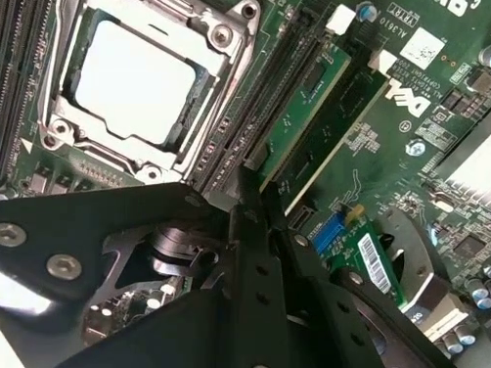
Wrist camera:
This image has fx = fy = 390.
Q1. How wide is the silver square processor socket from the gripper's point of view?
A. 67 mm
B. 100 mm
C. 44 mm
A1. C

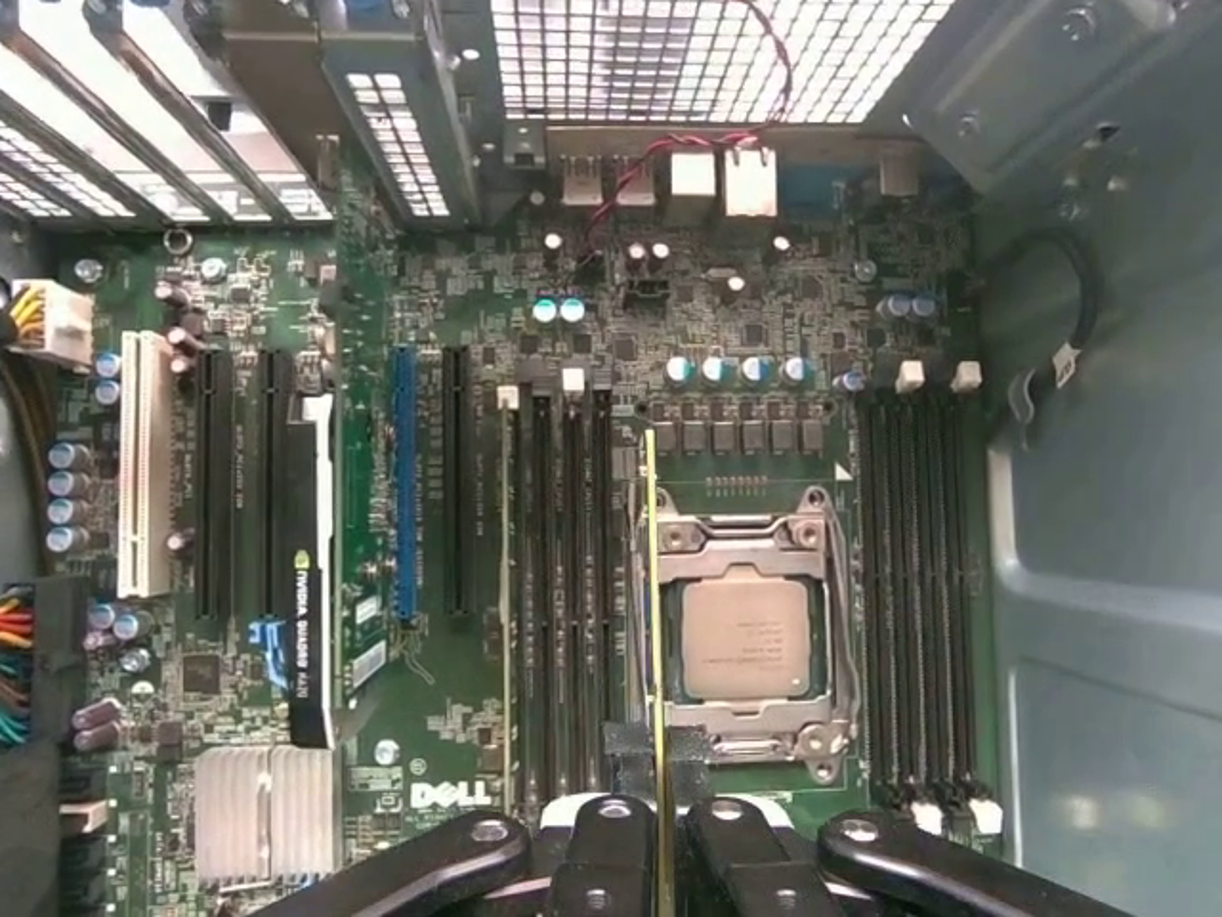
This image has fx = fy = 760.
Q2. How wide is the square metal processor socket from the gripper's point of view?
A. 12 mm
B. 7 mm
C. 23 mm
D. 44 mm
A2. D

